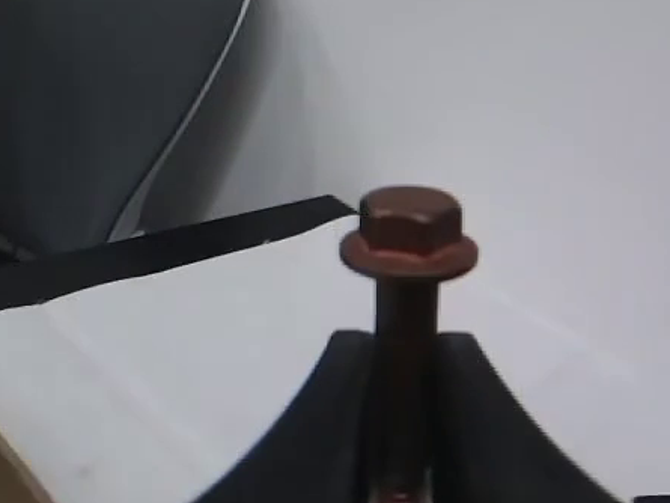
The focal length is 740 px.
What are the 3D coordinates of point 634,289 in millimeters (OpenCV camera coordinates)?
(273, 35, 666)

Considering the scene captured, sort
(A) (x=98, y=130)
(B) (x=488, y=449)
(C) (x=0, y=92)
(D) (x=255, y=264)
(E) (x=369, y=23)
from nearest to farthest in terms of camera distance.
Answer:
1. (B) (x=488, y=449)
2. (D) (x=255, y=264)
3. (E) (x=369, y=23)
4. (A) (x=98, y=130)
5. (C) (x=0, y=92)

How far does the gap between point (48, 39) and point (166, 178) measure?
238 millimetres

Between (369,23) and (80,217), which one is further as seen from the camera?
(80,217)

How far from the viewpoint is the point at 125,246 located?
0.674 meters

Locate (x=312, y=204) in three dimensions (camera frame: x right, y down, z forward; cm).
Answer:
(-2.5, -5.3, 83.8)

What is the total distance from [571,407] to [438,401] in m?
0.550

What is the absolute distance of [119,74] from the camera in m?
0.923

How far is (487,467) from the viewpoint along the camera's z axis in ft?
0.261

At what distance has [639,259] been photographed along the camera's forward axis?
2.155ft

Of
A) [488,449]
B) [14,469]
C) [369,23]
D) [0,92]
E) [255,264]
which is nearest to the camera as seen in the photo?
[488,449]

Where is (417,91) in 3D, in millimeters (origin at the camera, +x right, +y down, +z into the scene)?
(88, -171, 776)

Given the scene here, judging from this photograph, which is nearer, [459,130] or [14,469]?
[14,469]

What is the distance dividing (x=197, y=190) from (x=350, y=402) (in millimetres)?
983

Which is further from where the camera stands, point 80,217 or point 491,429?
point 80,217

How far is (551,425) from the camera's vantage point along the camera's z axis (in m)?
0.585

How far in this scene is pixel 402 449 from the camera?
114mm

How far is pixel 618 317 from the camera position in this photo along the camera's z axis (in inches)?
26.90

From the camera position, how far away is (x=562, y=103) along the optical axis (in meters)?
0.670

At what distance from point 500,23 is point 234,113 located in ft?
1.335

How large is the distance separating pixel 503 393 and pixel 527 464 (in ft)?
0.054

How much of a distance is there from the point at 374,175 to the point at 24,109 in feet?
1.645

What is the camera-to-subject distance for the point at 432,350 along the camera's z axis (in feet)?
0.357
